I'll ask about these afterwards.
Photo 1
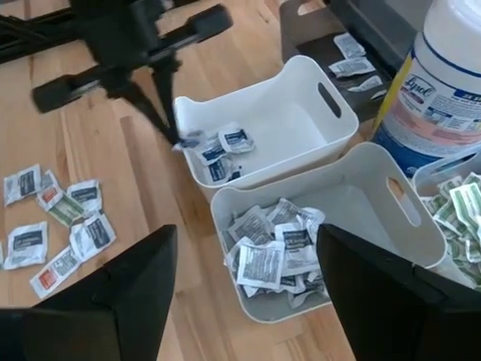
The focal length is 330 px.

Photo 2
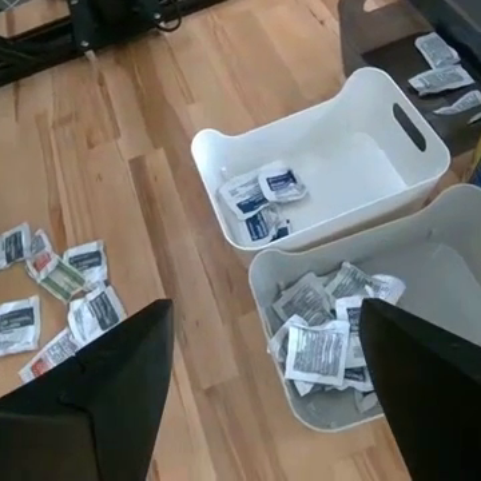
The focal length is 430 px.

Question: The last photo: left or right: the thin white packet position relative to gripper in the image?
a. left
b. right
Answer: a. left

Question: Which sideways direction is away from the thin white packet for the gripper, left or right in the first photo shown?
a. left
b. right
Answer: b. right

